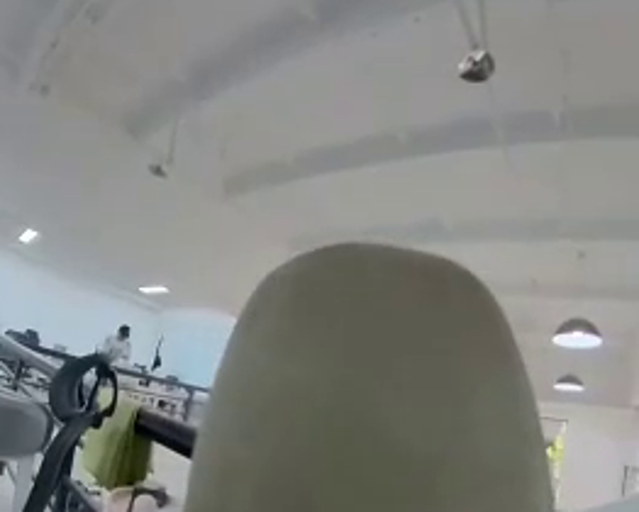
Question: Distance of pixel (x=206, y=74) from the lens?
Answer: Pixel (x=206, y=74) appears at a camera distance of 327.2 cm.

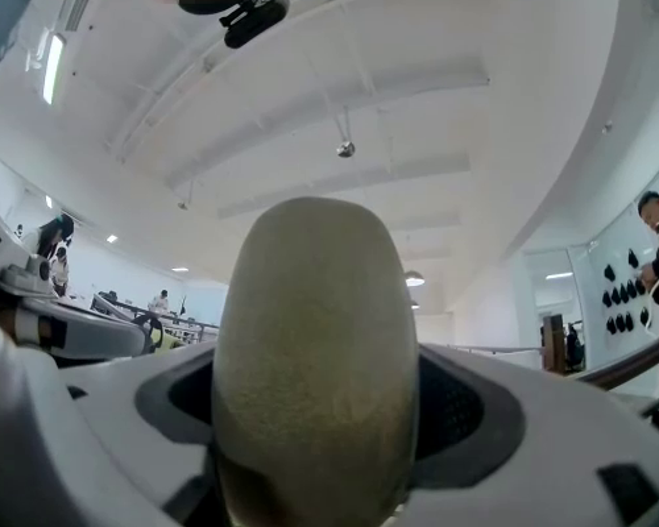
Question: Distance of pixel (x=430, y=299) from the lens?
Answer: Pixel (x=430, y=299) appears at a camera distance of 581.4 cm.

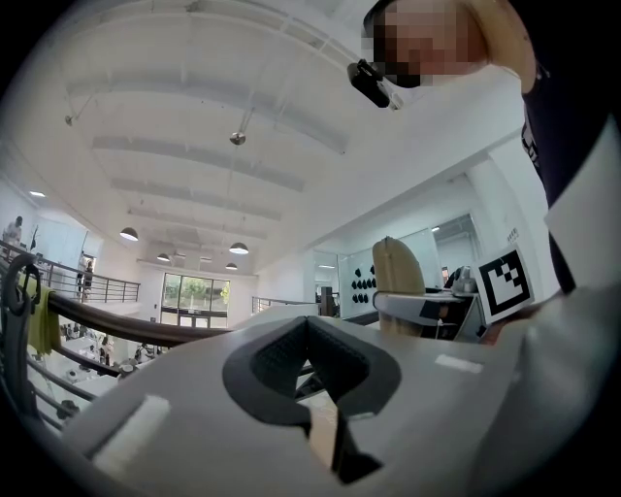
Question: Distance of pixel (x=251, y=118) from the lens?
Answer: Pixel (x=251, y=118) appears at a camera distance of 180.1 cm.

